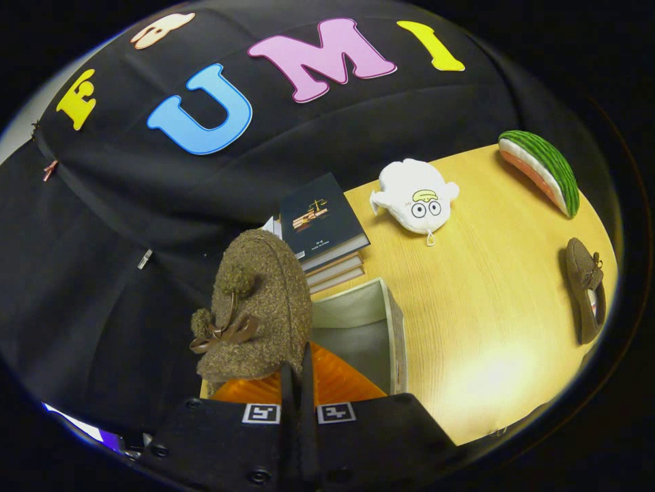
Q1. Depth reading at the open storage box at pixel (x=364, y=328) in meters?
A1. 0.38 meters

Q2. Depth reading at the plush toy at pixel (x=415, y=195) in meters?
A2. 0.41 meters

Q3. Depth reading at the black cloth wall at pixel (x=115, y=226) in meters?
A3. 0.65 meters

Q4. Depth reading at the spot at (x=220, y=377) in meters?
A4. 0.09 meters

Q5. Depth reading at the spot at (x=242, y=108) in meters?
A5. 0.50 meters

